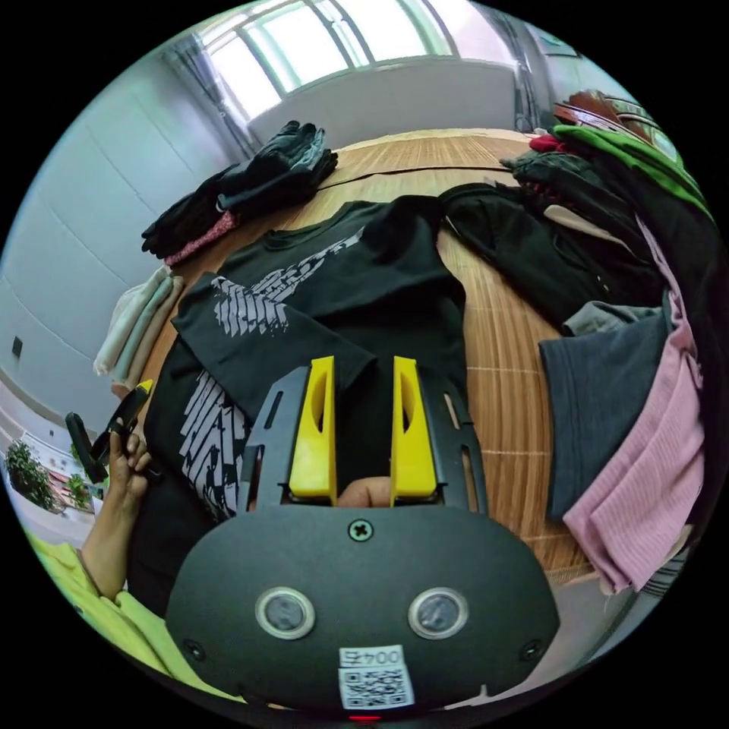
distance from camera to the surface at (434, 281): 21 centimetres
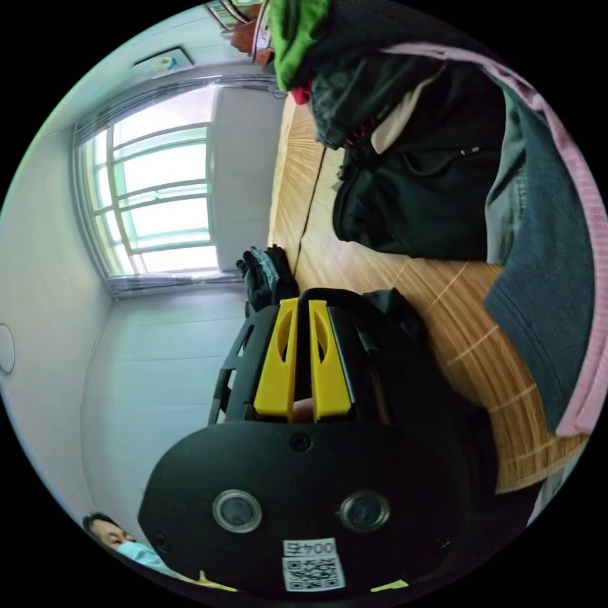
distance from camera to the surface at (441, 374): 18 centimetres
